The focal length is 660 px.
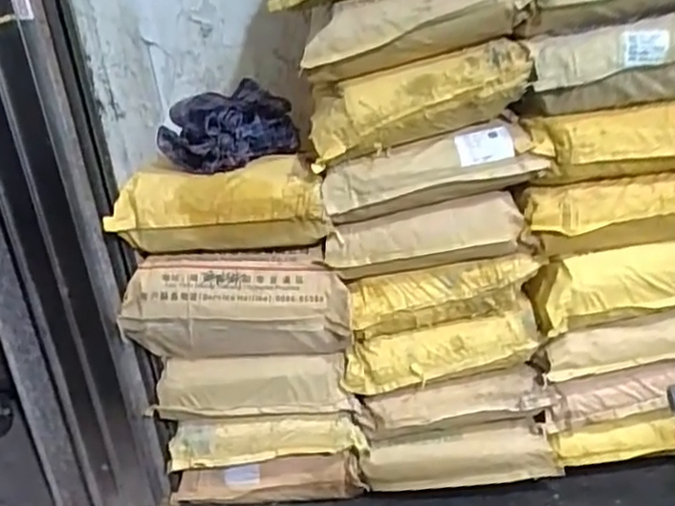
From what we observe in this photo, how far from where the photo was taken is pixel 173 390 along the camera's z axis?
4.511 feet

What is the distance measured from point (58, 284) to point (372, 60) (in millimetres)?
749

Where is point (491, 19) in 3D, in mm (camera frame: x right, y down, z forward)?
(270, -409, 1148)

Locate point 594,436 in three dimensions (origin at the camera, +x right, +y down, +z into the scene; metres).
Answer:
(0.533, 0.382, 1.364)

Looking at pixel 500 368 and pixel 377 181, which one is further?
pixel 500 368

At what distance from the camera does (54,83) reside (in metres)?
1.137

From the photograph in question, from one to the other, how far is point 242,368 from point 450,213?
53.1cm

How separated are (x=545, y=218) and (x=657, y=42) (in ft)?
1.178

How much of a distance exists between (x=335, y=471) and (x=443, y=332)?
1.248 ft

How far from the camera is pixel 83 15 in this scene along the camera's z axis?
1254 mm

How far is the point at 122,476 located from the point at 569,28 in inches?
51.10

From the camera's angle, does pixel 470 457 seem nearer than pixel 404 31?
No

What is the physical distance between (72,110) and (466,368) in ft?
2.989

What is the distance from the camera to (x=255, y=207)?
125.9 centimetres

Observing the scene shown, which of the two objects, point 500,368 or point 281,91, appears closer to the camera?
point 500,368

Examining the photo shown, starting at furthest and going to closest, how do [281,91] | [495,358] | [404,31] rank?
[281,91] > [495,358] > [404,31]

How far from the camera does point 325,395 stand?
134.7 centimetres

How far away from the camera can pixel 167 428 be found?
1.418 metres

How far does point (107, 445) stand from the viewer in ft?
4.660

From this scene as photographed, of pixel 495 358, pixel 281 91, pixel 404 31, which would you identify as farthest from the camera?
pixel 281 91

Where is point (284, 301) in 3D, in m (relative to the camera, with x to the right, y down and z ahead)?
(-0.105, 0.096, 1.303)

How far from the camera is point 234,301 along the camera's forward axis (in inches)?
51.38

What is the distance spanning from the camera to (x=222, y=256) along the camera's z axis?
1300mm
